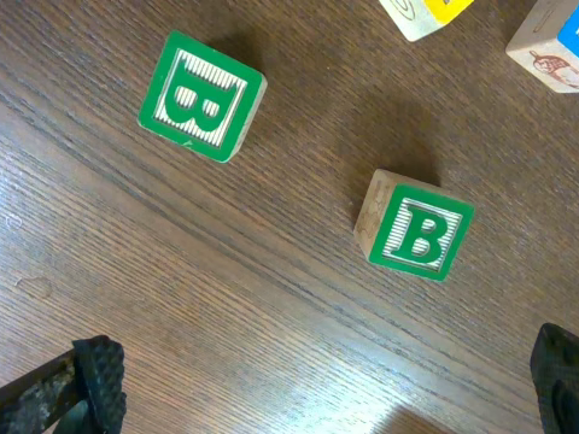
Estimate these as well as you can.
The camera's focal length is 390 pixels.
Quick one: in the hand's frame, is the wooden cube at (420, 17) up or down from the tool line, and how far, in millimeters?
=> It's 75 millimeters up.
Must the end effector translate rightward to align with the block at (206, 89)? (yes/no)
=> No
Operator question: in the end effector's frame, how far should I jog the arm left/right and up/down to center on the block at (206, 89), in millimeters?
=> It's 33 millimeters left and 55 millimeters up.
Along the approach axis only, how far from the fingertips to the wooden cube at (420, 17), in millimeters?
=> Approximately 72 millimeters.
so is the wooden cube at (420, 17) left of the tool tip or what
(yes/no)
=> No
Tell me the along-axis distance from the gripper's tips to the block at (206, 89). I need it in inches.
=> Something like 2.1 inches.
